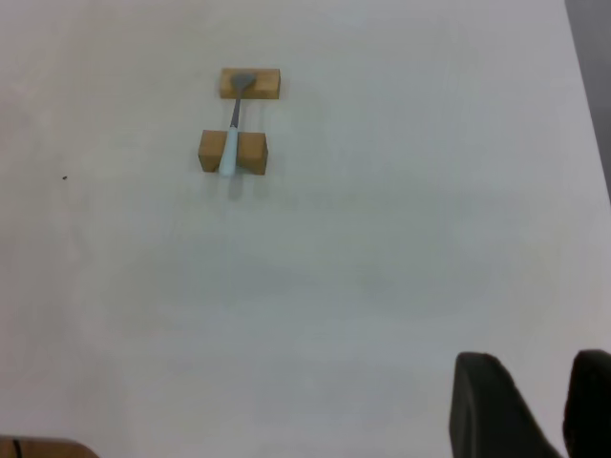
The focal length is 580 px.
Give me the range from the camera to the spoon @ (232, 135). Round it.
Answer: Approximately 55 cm
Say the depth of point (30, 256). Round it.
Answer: Approximately 54 cm
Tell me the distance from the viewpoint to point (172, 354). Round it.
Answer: Approximately 49 cm
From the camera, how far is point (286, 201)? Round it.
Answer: Approximately 56 cm
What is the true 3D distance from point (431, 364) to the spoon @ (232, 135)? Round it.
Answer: Approximately 27 cm
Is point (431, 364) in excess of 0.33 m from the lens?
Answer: Yes
